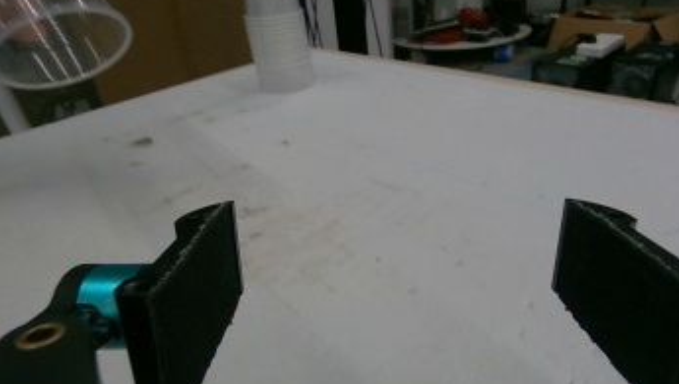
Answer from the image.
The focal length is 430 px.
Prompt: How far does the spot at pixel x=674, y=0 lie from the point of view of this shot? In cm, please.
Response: 237 cm.

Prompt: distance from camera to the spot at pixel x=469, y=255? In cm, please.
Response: 23 cm.

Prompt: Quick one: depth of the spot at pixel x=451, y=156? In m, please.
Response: 0.33 m.

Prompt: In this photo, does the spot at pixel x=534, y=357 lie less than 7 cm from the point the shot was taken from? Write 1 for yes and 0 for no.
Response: 0

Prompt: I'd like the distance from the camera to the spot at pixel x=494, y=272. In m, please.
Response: 0.22 m.

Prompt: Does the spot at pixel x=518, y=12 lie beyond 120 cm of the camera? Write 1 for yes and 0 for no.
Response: 1

